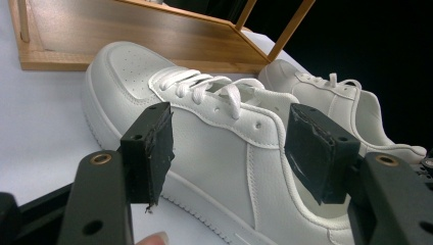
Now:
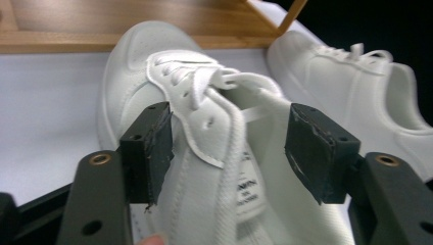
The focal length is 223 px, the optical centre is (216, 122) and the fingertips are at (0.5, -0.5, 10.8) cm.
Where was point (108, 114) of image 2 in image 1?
[114, 124]
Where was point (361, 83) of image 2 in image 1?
[337, 106]
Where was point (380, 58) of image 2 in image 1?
[351, 86]
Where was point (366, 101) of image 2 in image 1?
[341, 121]
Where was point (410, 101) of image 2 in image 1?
[377, 123]
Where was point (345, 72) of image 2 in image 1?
[324, 97]
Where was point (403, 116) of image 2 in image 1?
[373, 135]
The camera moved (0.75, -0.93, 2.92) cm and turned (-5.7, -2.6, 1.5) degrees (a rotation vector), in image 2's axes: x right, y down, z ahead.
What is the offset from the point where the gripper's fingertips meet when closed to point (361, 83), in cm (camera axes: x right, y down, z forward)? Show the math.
Match in image 1: (337, 106)
Lens distortion: small
With the camera's turn undone = (337, 106) rotated by (5.7, 2.6, -1.5) degrees = (351, 79)
Shift in x = 351 - 361 = -10 px
Pixels from centre = 351 - 216 = 135 px
Depth = (focal length * move right - pixels from centre * move ahead) / shift = (223 * 0.75 - 135 * 2.92) / (-10) = (167.25 - 394.2) / (-10) = -226.95 / (-10) = 22.7 cm
Right of the camera: about 14.9 cm
Down from the camera: about -4.1 cm
Offset = (right, down, depth) - fingertips = (14.9, -4.1, 22.7) - (0.5, -0.5, 10.8) = (14.4, -3.6, 11.9) cm
Would the fingertips close on that exact spot? no
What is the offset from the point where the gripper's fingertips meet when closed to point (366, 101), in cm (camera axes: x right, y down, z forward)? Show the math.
Match in image 1: (341, 121)
Lens distortion: small
With the camera's turn undone = (341, 121) rotated by (5.7, 2.6, -1.5) degrees = (355, 95)
Shift in x = 355 - 366 = -11 px
Pixels from centre = 355 - 216 = 139 px
Depth = (focal length * move right - pixels from centre * move ahead) / shift = (223 * 0.75 - 139 * 2.92) / (-11) = (167.25 - 405.88) / (-11) = -238.63 / (-11) = 21.7 cm
Right of the camera = (x - centre x) * depth / focal length = (366 - 216) * 21.7 / 223 = 14.6 cm
Down from the camera = (y - centre y) * depth / focal length = (101 - 122) * 21.7 / 223 = -2.0 cm
Offset = (right, down, depth) - fingertips = (14.6, -2.0, 21.7) - (0.5, -0.5, 10.8) = (14.1, -1.5, 10.9) cm
Would the fingertips close on that exact spot? no
